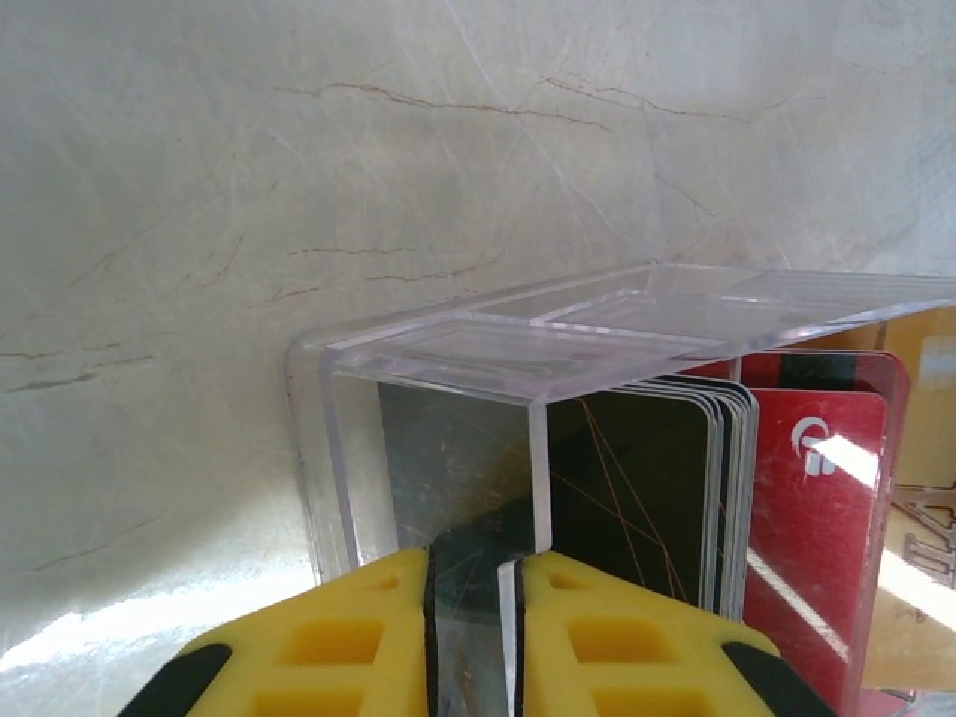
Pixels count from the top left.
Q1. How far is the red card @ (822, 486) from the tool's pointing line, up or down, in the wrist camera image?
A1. up 0.4 in

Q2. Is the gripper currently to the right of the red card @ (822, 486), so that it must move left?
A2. no

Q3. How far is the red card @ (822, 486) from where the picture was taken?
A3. 3.8 in

